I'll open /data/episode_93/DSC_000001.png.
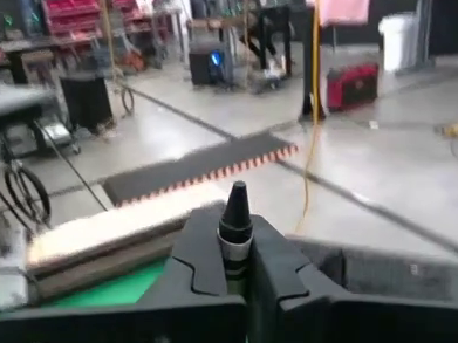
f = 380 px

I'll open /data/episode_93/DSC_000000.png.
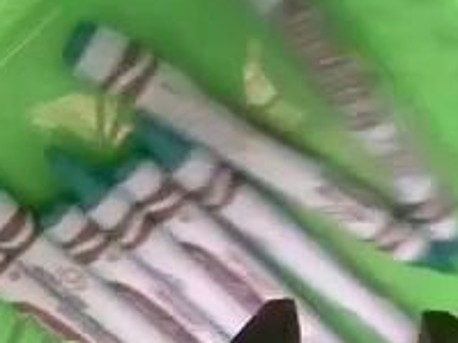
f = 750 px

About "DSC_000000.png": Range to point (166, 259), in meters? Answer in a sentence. Its depth is about 0.17 meters.
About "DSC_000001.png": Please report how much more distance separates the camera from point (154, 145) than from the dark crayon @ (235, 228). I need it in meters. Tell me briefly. 3.14 meters more distance.
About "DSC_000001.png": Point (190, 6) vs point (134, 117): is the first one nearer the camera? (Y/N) N
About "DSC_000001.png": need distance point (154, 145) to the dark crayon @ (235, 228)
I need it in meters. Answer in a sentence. I get 3.22 meters.
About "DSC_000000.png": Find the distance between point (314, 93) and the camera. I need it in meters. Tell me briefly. About 0.15 meters from the camera.
